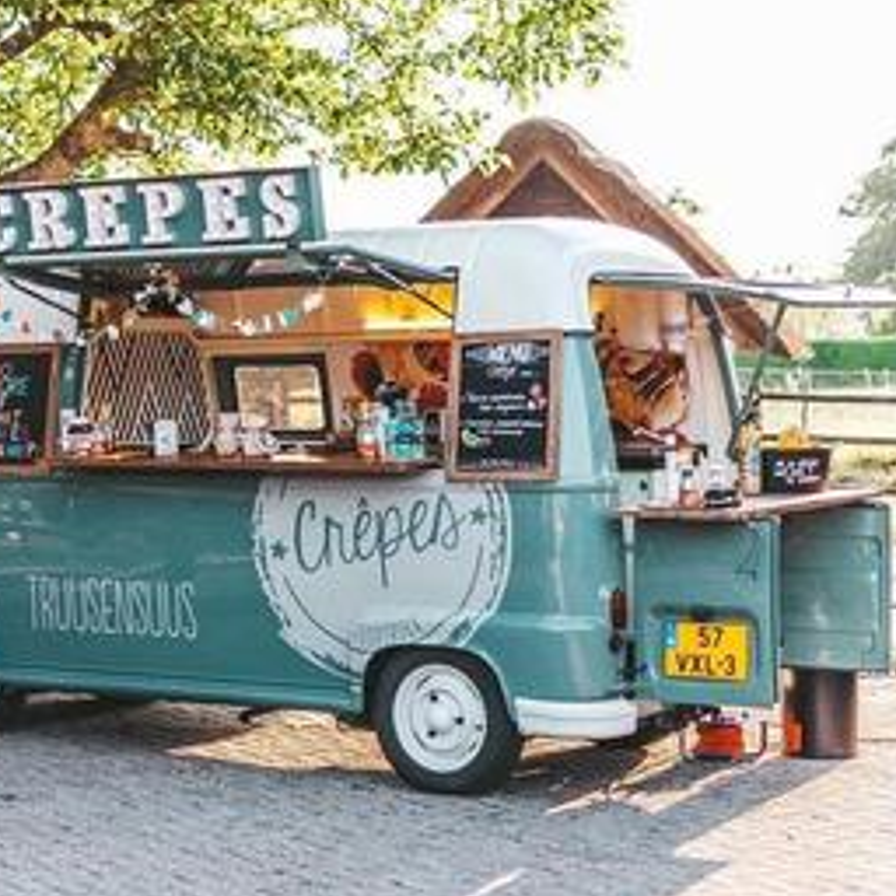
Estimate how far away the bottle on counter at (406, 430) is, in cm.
1008.6
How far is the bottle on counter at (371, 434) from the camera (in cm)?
1015.6
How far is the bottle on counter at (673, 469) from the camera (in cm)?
986.7
